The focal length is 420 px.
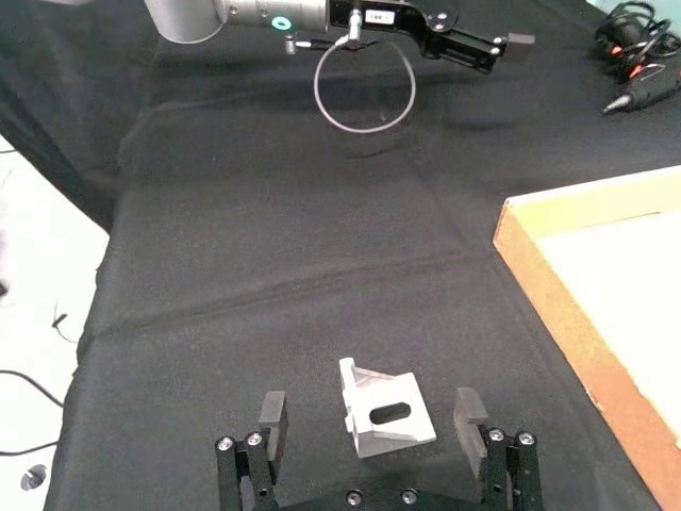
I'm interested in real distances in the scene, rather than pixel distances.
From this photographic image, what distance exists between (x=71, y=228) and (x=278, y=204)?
128.8 centimetres

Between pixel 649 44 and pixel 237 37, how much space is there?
17.99 inches

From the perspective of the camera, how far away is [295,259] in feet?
0.95

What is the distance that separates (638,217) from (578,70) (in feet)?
0.77

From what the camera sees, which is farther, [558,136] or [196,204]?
[558,136]

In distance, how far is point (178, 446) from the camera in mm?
212

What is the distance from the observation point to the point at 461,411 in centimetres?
15.1

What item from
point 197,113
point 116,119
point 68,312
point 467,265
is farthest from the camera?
point 68,312

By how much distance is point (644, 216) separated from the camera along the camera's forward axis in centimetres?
30.2

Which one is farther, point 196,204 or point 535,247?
point 196,204

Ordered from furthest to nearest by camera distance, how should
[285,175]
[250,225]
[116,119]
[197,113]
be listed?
1. [116,119]
2. [197,113]
3. [285,175]
4. [250,225]

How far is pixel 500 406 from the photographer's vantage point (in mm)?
219

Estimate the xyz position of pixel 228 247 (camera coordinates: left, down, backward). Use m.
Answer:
(0.080, -0.007, -0.301)

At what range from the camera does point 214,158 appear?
0.37 m

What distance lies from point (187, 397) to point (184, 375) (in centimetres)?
1.4

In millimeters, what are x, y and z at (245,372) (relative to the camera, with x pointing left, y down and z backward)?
(54, 66, -238)

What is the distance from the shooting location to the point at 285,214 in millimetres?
321

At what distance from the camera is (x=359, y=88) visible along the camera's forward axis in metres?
0.44

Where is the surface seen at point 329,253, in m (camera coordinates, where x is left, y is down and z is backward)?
(0.007, -0.002, -0.293)

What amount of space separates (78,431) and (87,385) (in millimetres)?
26

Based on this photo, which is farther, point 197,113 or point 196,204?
point 197,113

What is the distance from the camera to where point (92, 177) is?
944mm

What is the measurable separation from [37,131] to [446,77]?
32.40 inches
